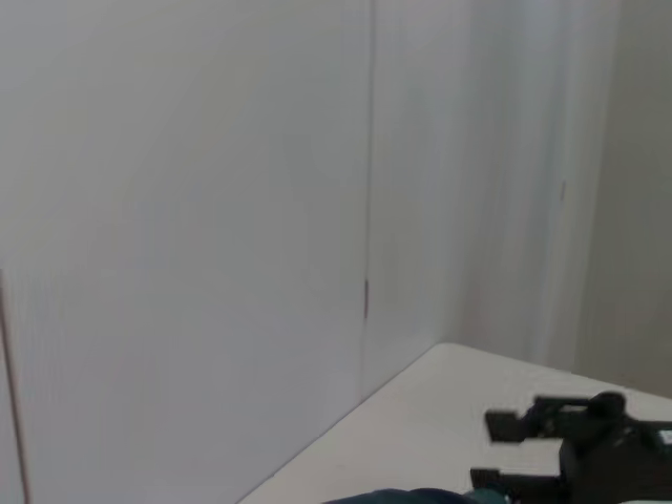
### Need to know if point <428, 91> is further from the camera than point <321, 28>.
yes

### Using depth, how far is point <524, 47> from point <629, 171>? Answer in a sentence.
I'd say 77.9 cm.

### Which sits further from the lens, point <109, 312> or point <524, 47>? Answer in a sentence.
The farther one is point <524, 47>.

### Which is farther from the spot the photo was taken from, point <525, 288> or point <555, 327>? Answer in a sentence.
I think point <555, 327>.

